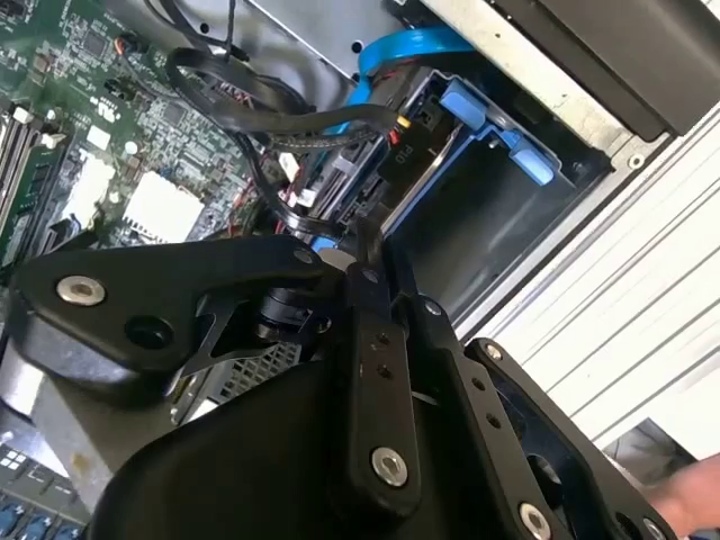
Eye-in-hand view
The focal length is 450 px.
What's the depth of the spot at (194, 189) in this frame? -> 31.4 centimetres.
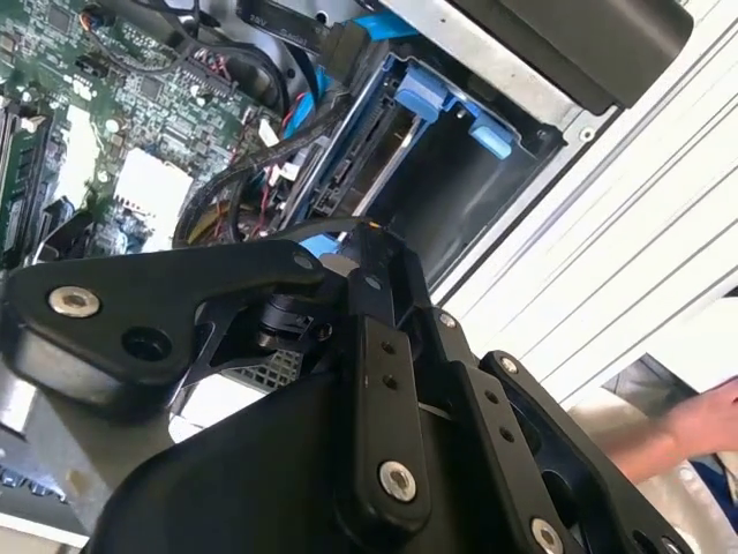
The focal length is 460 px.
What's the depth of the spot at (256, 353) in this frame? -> 10.6 centimetres.
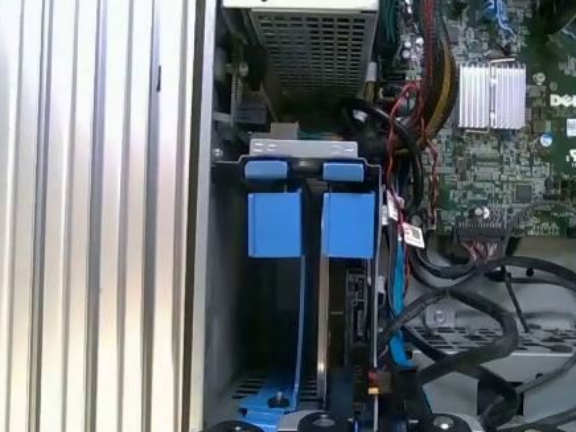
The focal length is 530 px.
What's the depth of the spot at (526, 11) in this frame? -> 34.4 centimetres.
